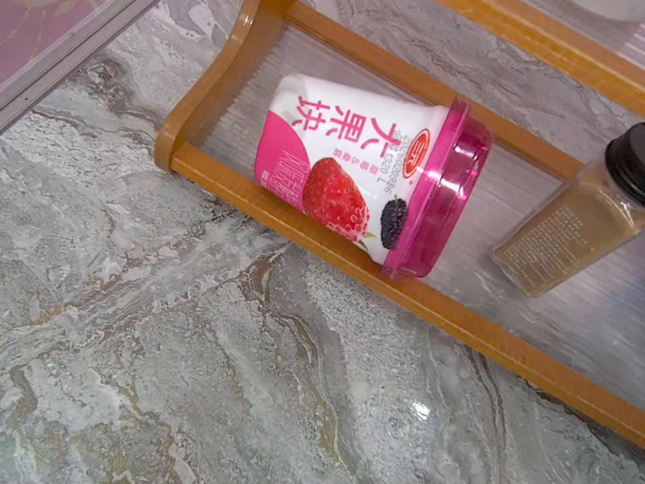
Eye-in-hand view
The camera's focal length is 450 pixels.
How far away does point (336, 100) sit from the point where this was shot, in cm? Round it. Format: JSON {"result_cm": 25}
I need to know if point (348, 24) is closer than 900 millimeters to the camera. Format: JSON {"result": true}
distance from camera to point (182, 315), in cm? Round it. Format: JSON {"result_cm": 26}
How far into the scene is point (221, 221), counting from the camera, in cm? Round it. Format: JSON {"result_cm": 29}
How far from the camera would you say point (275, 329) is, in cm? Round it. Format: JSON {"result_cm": 27}
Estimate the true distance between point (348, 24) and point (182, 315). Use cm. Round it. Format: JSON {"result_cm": 30}
